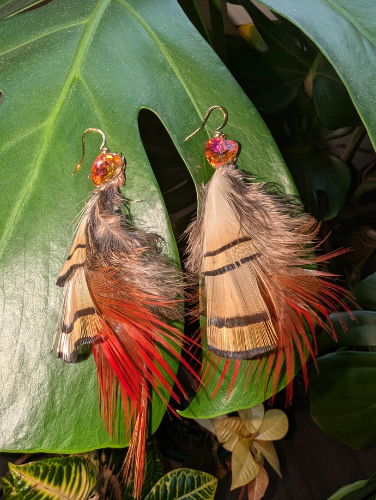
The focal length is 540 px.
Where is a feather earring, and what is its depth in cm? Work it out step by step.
Location: (119, 308)
Edge pixels: (95, 128), (138, 496)
Size in the image = √((138 − 95)² + (496 − 128)²) = 371 px
True size ≈ 12.3 cm
Distance = focal length × true size ÷ size in the image = 540 × 12.3 ÷ 371 = 17.9 cm
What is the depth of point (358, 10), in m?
0.19
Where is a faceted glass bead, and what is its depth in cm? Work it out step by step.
Location: (106, 167)
Edge pixels: (92, 179), (120, 155)
Size in the image = √((120 − 92)² + (179 − 155)²) = 37 px
True size ≈ 1.3 cm
Distance = focal length × true size ÷ size in the image = 540 × 1.3 ÷ 37 = 19.0 cm
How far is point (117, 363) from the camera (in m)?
0.17
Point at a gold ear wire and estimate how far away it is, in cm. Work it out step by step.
Location: (83, 146)
Edge pixels: (72, 174), (101, 130)
Size in the image = √((101 − 72)² + (174 − 130)²) = 53 px
True size ≈ 1.9 cm
Distance = focal length × true size ÷ size in the image = 540 × 1.9 ÷ 53 = 19.4 cm
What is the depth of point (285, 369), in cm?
18.6
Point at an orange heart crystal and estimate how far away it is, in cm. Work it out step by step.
Location: (220, 150)
Edge pixels: (205, 155), (238, 146)
Size in the image = √((238 − 205)² + (155 − 146)²) = 34 px
True size ≈ 1.2 cm
Distance = focal length × true size ÷ size in the image = 540 × 1.2 ÷ 34 = 19.1 cm
